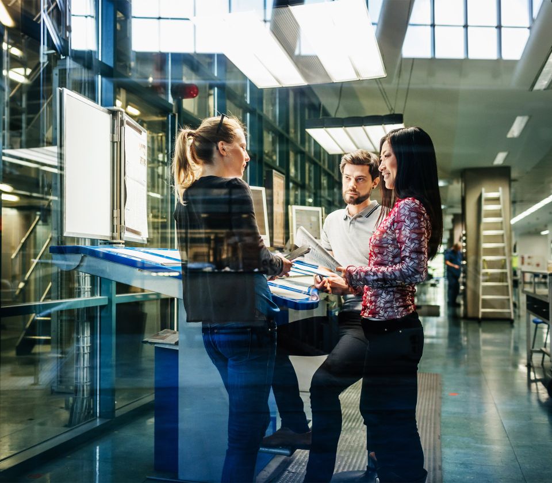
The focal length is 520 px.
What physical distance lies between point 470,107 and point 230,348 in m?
1.52

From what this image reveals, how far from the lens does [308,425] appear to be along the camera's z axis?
2.15 metres

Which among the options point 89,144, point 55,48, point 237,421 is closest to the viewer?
point 237,421

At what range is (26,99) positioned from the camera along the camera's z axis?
26.1 feet

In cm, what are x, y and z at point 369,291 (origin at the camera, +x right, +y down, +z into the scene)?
(34, 18, 190)

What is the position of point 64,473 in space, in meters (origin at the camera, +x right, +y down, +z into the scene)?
(-1.05, 1.15, 2.61)

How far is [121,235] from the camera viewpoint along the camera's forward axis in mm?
2758

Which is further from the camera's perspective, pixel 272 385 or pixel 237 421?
pixel 272 385

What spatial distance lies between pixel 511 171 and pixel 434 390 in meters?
1.44

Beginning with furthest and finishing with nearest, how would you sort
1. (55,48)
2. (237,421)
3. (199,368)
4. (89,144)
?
(55,48)
(89,144)
(199,368)
(237,421)

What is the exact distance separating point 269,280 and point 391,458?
0.86 m

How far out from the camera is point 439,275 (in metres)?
2.08

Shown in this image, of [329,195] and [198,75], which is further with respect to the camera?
[198,75]

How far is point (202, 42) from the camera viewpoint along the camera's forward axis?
261 cm

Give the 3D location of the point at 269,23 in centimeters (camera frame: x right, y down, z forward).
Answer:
(-3, -102, 246)

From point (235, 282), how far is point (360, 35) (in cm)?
123

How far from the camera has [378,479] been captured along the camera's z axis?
2.15m

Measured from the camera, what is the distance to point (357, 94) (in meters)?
2.28

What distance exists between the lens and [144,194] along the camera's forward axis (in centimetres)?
301

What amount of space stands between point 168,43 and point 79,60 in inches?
31.9

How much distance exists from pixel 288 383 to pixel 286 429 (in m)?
0.20

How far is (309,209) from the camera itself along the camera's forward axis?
2205 mm
